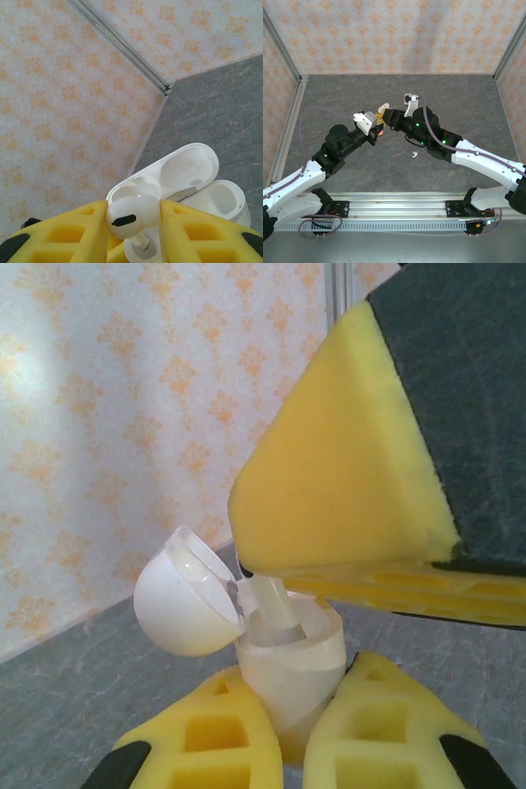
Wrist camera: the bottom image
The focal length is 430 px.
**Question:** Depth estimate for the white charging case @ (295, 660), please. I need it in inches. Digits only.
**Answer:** 2.9

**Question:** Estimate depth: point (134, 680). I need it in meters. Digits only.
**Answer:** 0.497

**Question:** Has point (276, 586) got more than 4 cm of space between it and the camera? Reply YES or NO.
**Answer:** YES

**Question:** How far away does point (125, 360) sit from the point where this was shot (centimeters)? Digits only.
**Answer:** 57.4

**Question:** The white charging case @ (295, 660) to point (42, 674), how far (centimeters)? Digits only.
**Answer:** 54.4

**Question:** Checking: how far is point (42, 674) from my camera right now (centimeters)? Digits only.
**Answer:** 52.3

